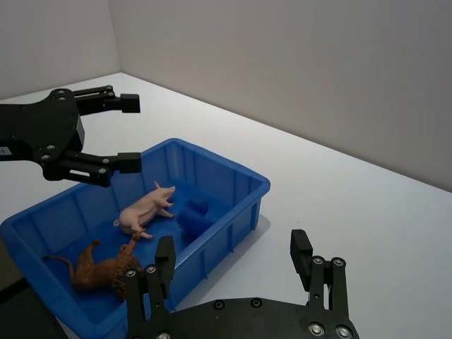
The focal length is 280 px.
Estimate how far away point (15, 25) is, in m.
0.680
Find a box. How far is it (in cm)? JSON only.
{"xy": [60, 226], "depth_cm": 31.9}
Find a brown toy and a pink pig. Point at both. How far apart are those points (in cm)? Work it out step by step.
Brown toy: at (92, 275), depth ≈ 27.8 cm
Pink pig: at (138, 213), depth ≈ 34.8 cm
Difference in the image plane ≈ 5.8 cm
Depth difference = 34.8 - 27.8 = 7.0 cm
Total distance = sqrt(difference in the image plane^2 + depth difference^2) = sqrt(5.8^2 + 7.0^2) = 9.1 cm
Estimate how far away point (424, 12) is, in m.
0.370
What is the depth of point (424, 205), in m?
0.410
